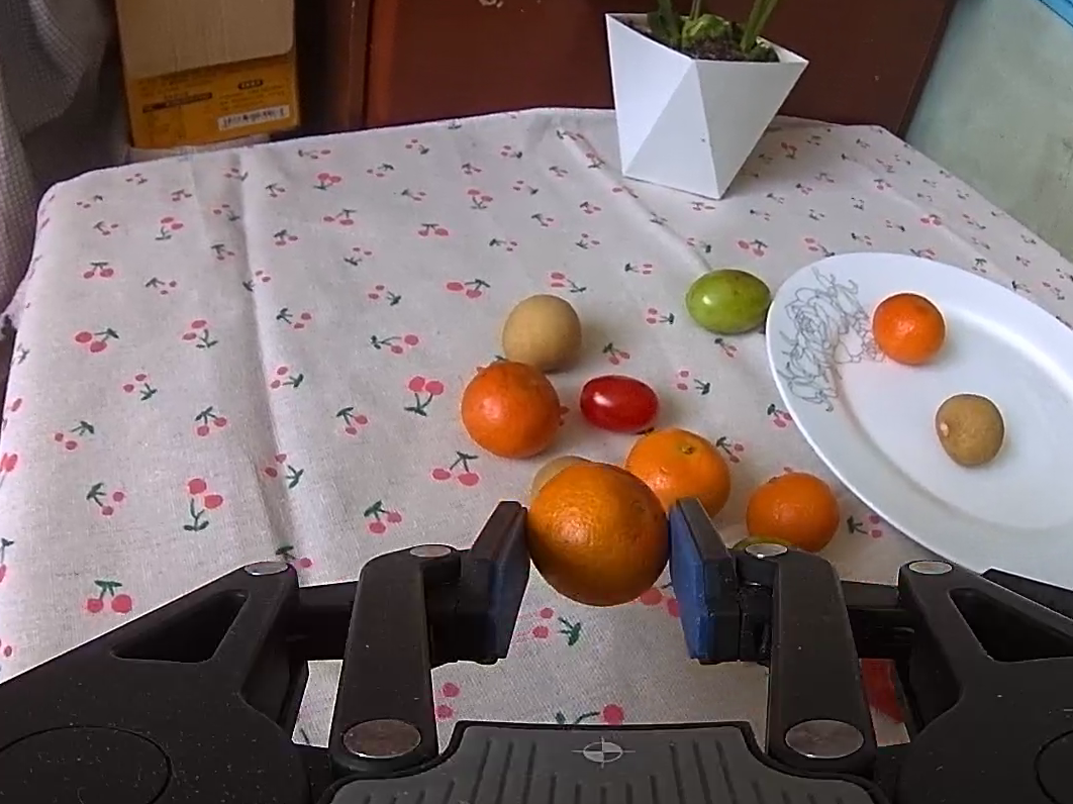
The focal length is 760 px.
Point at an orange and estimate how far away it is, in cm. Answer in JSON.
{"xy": [594, 530], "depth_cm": 13.8}
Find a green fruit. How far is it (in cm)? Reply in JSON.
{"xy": [729, 302], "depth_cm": 30.4}
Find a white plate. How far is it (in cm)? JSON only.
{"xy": [1071, 507], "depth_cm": 26.2}
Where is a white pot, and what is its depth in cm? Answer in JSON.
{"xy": [690, 120], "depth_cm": 38.0}
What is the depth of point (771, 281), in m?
0.36
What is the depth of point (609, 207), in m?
0.38
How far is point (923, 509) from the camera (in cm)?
24.1
